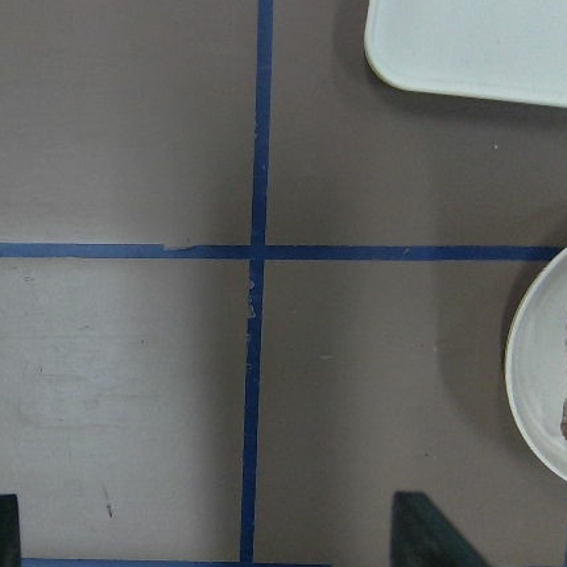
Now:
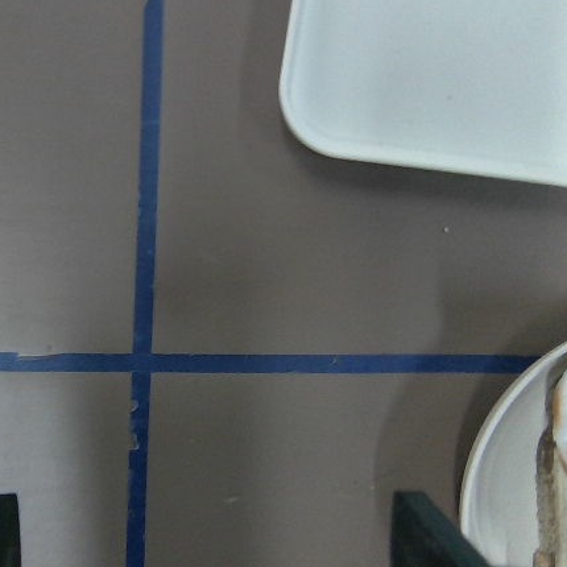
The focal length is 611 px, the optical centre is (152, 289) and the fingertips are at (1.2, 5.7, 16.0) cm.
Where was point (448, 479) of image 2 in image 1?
[495, 344]
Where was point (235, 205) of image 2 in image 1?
[330, 130]
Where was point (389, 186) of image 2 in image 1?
[450, 113]
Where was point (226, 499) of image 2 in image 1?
[321, 356]
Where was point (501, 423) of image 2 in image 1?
[534, 301]
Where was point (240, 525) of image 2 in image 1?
[332, 377]
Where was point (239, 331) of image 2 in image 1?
[332, 228]
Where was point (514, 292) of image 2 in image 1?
[549, 196]
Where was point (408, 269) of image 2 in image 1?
[465, 178]
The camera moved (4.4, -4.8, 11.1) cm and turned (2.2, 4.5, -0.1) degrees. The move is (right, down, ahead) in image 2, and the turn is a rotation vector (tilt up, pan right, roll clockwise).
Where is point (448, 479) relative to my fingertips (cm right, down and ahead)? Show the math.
Same point in image 1: (495, 344)
Lens distortion: small
Corrected for the turn = (495, 344) rotated by (-2.2, -4.5, 0.1) degrees = (436, 366)
Shift in y = 366 - 479 = -113 px
Pixels from centre = 366 - 289 = 77 px
Depth = (focal length * move down - pixels from centre * move ahead) / shift = (611 * (-4.8) - 77 * 11.1) / (-113) = (-2932.8 - 854.7) / (-113) = -3787.5 / (-113) = 33.5 cm
Right of the camera = (x - centre x) * depth / focal length = (448 - 152) * 33.5 / 611 = 16.2 cm
Down from the camera = (y - centre y) * depth / focal length = (479 - 289) * 33.5 / 611 = 10.4 cm
Offset = (right, down, depth) - fingertips = (16.2, 10.4, 33.5) - (1.2, 5.7, 16.0) = (15.0, 4.7, 17.5) cm
Would the fingertips close on that exact spot? no
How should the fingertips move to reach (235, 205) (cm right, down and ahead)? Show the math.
Same point in image 1: (330, 130)
Lens distortion: small
Corrected for the turn = (330, 130) rotated by (-2.2, -4.5, 0.1) degrees = (278, 158)
Shift in y = 158 - 205 = -47 px
Pixels from centre = 158 - 289 = -131 px
Depth = (focal length * move down - pixels from centre * move ahead) / shift = (611 * (-4.8) - (-131) * 11.1) / (-47) = (-2932.8 - (-1454.1)) / (-47) = -1478.7 / (-47) = 31.5 cm
Right of the camera = (x - centre x) * depth / focal length = (235 - 152) * 31.5 / 611 = 4.3 cm
Down from the camera = (y - centre y) * depth / focal length = (205 - 289) * 31.5 / 611 = -4.3 cm
Offset = (right, down, depth) - fingertips = (4.3, -4.3, 31.5) - (1.2, 5.7, 16.0) = (3.1, -10.0, 15.5) cm
Would the fingertips close on that exact spot? no
